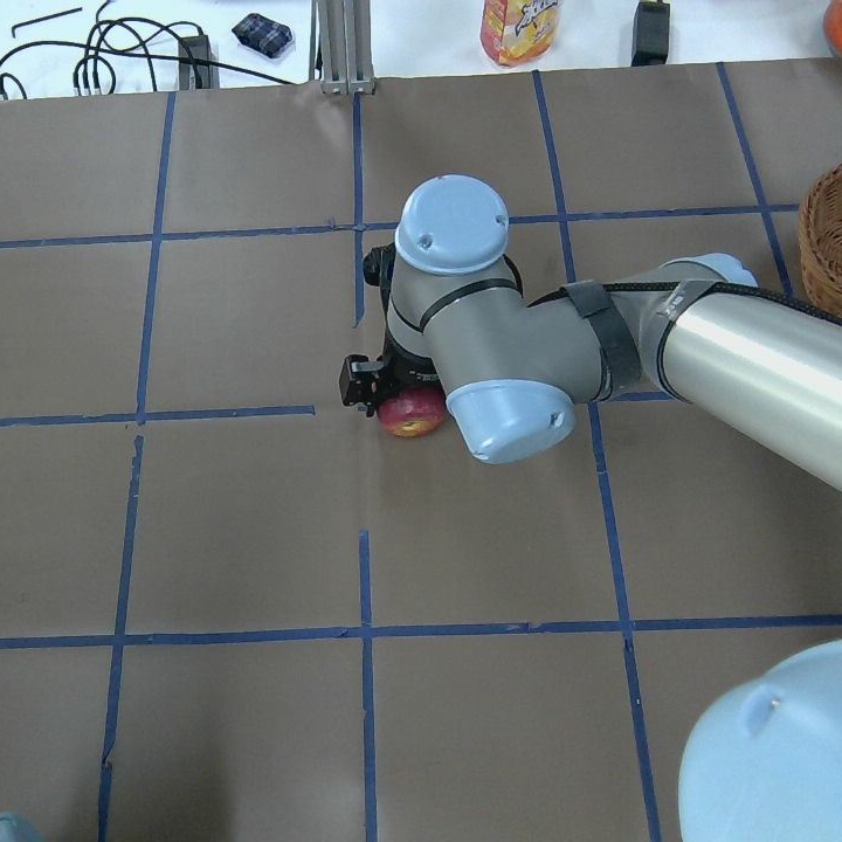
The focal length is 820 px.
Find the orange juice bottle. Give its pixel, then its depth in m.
(511, 32), 1.162 m
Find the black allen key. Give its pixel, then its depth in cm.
(66, 13), 128.5 cm
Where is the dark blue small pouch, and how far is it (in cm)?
(267, 38), 120.8 cm
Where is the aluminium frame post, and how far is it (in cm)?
(345, 26), 97.6 cm
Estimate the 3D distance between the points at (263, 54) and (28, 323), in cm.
56.2
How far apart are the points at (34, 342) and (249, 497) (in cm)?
32.4
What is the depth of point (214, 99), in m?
1.09
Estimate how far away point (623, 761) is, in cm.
72.6
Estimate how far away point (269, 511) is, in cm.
83.8
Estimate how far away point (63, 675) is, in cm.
78.3
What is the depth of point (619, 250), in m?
0.95
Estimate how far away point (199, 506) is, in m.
0.85
